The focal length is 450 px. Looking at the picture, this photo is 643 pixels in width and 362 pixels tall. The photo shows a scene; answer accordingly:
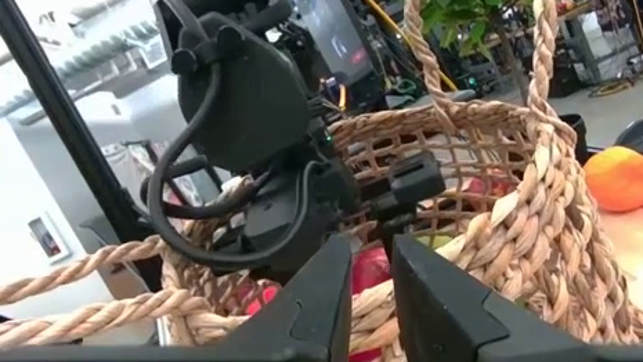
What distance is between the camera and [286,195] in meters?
0.265

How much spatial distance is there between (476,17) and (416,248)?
0.540 meters

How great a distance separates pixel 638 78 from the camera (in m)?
3.805

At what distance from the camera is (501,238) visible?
0.626 ft

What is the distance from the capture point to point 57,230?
496.8 cm

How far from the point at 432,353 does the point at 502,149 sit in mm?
317

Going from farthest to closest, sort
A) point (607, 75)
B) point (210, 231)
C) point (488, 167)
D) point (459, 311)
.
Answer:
point (607, 75)
point (488, 167)
point (210, 231)
point (459, 311)

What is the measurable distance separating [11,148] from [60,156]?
0.466m

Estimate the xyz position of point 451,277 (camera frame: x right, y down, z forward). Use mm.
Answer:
(23, 17, 78)

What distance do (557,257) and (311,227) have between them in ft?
0.422

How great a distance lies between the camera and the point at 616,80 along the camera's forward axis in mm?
3877

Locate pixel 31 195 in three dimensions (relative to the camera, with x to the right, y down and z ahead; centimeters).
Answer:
(-317.8, 15.8, 489.1)

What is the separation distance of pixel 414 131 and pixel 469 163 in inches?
2.27

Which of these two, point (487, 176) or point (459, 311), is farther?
point (487, 176)

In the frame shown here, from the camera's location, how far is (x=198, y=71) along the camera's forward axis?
23.4cm

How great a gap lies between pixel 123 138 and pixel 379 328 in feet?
17.418

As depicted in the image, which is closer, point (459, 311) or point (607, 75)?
point (459, 311)

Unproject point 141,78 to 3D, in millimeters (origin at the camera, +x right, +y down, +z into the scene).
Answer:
(-2028, -1165, 5017)

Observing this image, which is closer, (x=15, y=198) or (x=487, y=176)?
(x=487, y=176)

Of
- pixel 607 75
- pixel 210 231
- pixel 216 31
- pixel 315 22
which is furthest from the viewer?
pixel 607 75

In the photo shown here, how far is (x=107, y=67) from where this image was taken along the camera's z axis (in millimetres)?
4923

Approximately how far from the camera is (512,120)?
33.9 centimetres

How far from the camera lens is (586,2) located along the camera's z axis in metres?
3.792
